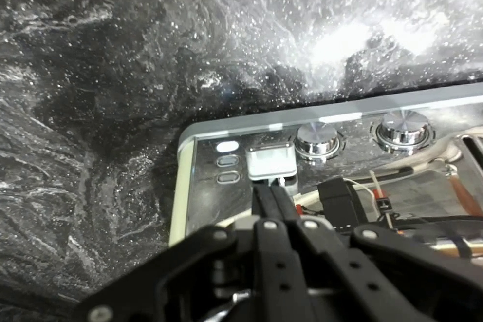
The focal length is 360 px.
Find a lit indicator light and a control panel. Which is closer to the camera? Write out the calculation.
Lit indicator light: pixel (228, 146), depth ≈ 26.5 cm
Control panel: pixel (205, 204), depth ≈ 23.5 cm
Compare the depths: 23.5 < 26.5
Closer to the camera: control panel
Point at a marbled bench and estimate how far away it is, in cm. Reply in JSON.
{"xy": [107, 106], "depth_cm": 30.4}
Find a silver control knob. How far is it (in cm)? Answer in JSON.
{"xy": [316, 140], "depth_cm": 24.6}
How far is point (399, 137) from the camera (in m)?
0.246
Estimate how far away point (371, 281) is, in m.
0.090
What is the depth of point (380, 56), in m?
0.265
